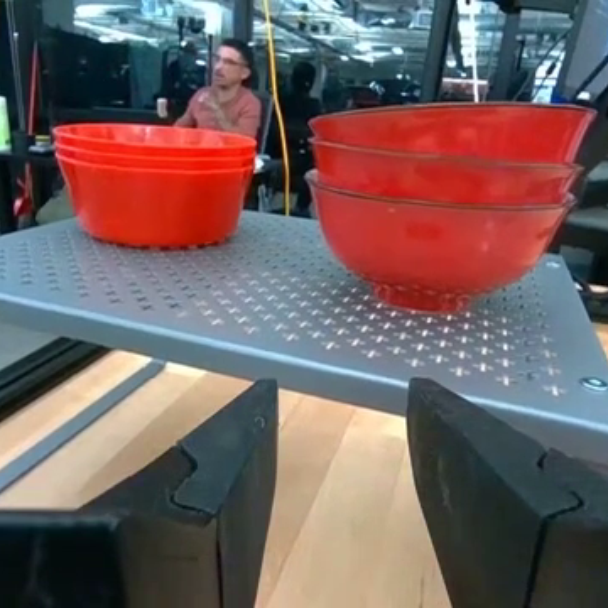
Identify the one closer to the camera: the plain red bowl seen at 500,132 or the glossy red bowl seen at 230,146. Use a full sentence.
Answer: Comparing the plain red bowl seen at 500,132 with the glossy red bowl seen at 230,146, the nearer to the camera is the plain red bowl.
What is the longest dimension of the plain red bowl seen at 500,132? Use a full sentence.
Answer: The estimated length of the plain red bowl seen at 500,132 is 10.9 cm.
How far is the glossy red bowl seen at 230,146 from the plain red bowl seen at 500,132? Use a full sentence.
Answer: The distance separating the glossy red bowl seen at 230,146 and the plain red bowl seen at 500,132 is roughly 19.9 cm.
